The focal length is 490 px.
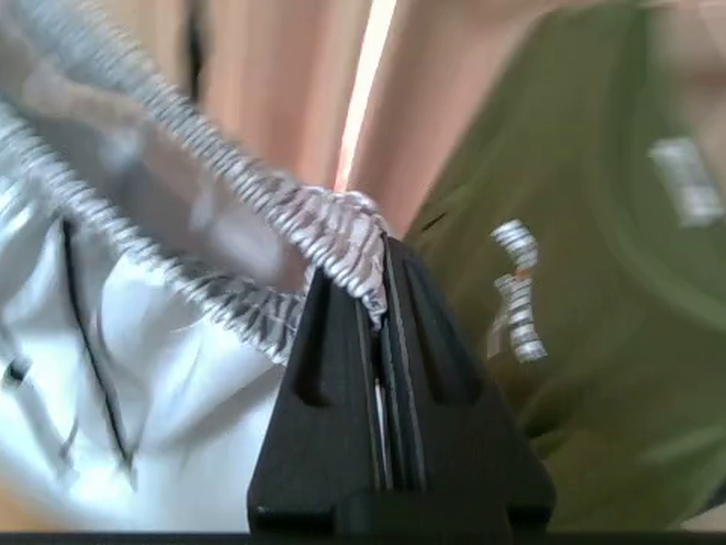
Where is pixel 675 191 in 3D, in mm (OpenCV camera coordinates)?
(185, -48, 300)

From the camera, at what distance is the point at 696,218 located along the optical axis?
286mm

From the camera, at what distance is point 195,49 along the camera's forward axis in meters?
0.776

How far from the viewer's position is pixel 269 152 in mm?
815

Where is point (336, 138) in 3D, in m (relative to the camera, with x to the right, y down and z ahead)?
(-0.041, -0.205, 0.750)

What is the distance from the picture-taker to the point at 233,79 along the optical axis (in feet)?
2.641

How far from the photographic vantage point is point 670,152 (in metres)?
0.308

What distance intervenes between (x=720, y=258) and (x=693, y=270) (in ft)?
0.048

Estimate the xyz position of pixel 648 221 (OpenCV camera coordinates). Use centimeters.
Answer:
(17.7, -3.2, 31.4)

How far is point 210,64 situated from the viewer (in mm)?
797

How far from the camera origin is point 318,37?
625mm

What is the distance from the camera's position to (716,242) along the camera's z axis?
276 millimetres

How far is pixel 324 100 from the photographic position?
2.291 ft
